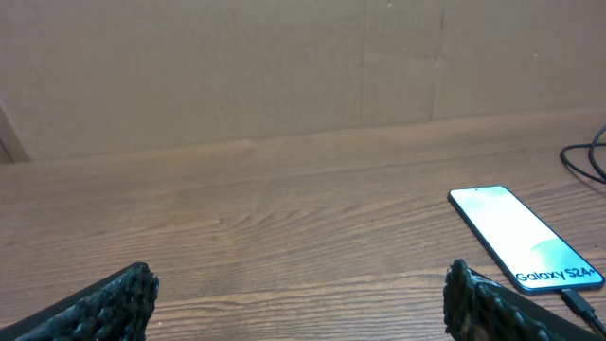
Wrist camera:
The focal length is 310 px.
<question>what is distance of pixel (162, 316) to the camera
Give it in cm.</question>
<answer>28 centimeters.</answer>
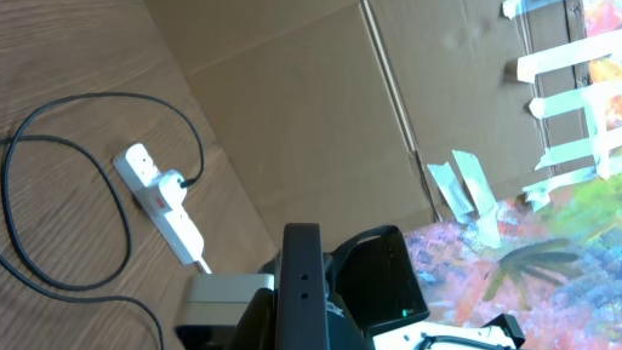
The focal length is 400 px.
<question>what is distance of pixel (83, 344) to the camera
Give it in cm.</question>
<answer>41 centimeters.</answer>
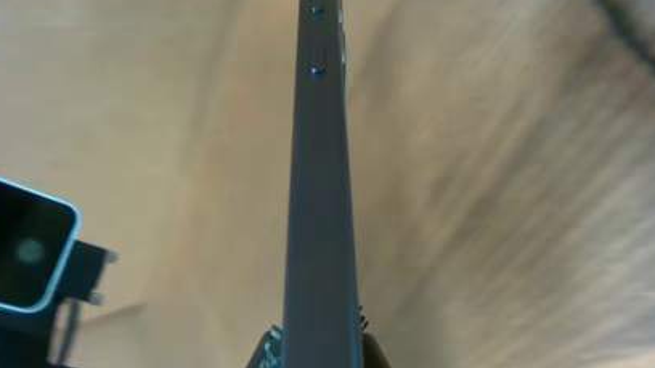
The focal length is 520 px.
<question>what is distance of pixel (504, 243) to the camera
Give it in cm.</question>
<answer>27 centimeters.</answer>
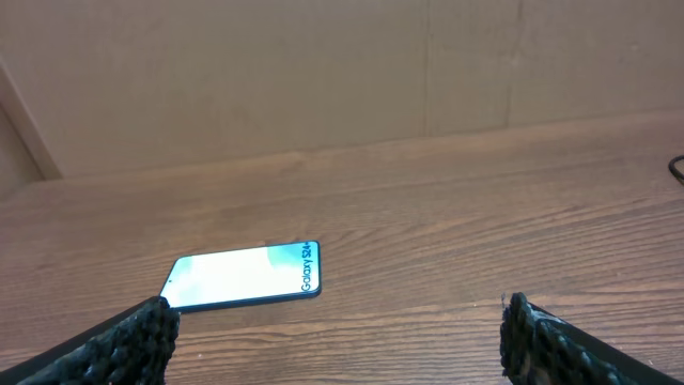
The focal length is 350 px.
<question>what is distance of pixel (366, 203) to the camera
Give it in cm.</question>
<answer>45 centimeters.</answer>
